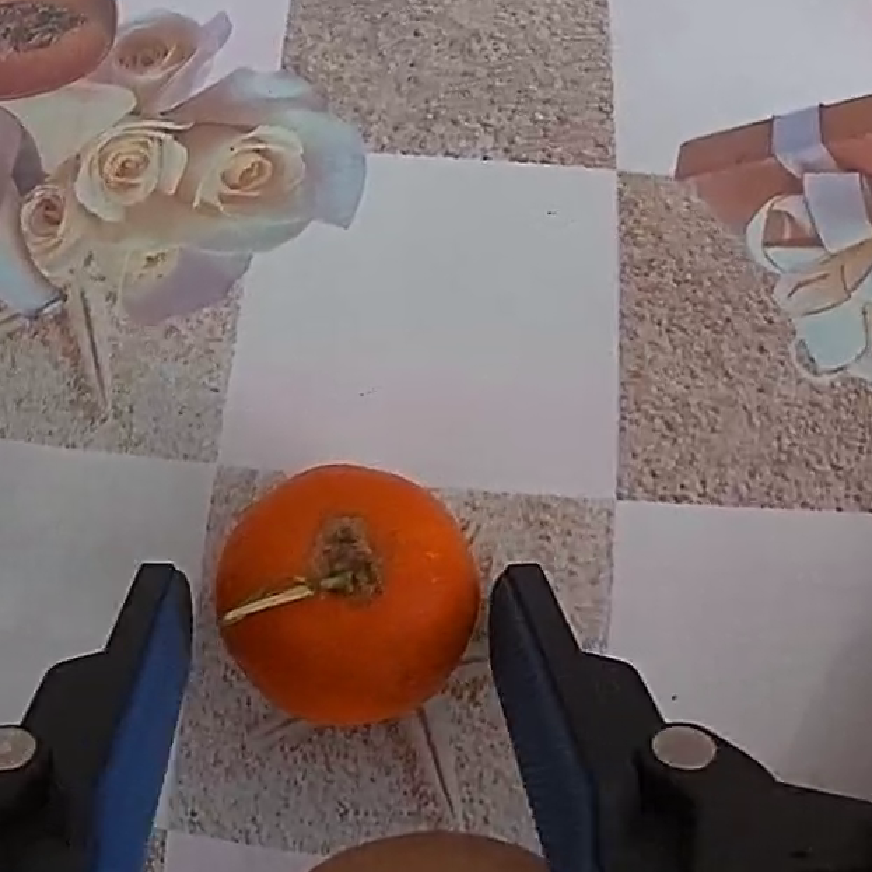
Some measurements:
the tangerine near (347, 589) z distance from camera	4.2 inches
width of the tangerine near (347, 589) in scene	1.4 inches
